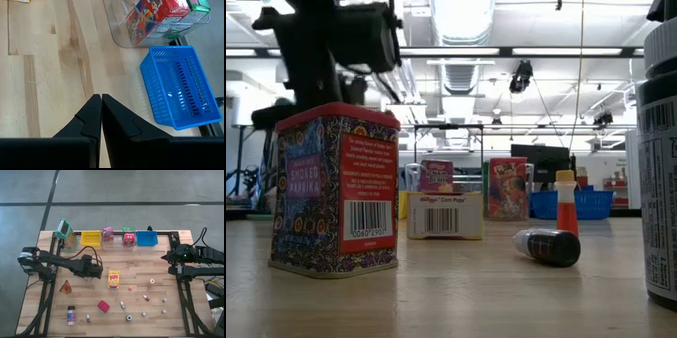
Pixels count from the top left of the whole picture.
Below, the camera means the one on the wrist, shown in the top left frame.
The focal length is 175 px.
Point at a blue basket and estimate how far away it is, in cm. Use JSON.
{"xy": [183, 85], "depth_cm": 37.3}
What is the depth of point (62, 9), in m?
0.37
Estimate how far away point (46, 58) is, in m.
0.32
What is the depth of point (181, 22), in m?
0.32
